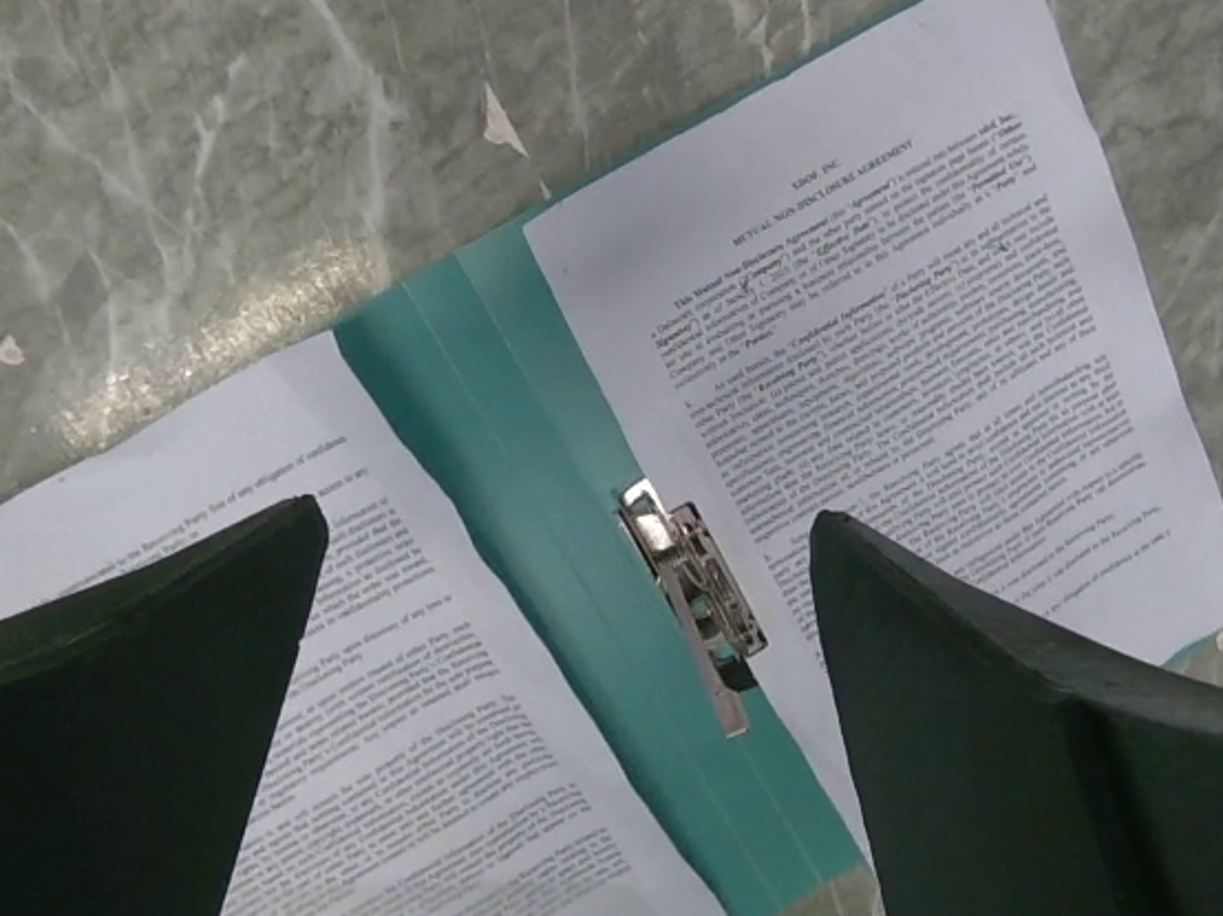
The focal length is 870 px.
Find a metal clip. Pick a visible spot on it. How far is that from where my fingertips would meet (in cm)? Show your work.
Where the fingertips would meet: at (560, 525), depth: about 14.9 cm
Metal clip: at (674, 539), depth: about 32.2 cm
Ahead = object depth - fingertip depth = 32.2 - 14.9 = 17.3 cm
Right of the fingertips: about 3.5 cm
Down from the fingertips: about 2.6 cm
Total distance = sqrt(ahead^2 + right^2 + down^2) = sqrt(17.3^2 + 3.5^2 + 2.6^2) = 17.8 cm
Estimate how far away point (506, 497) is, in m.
0.314
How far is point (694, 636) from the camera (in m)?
0.331
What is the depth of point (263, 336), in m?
0.289
